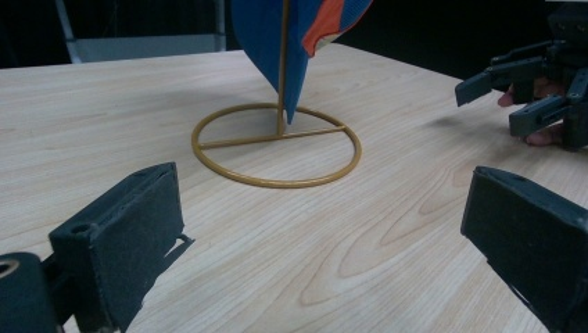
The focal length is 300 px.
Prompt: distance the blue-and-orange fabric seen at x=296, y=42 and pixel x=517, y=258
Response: Approximately 20.5 cm.

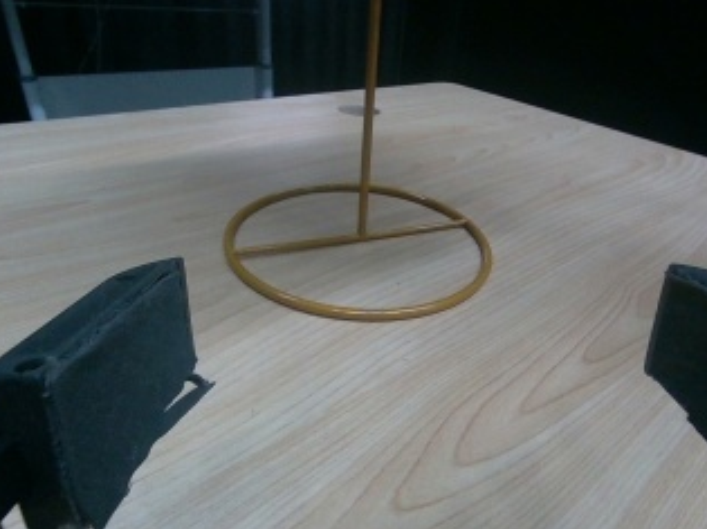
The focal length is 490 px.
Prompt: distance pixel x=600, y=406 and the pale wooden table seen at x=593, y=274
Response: Approximately 11.3 cm.

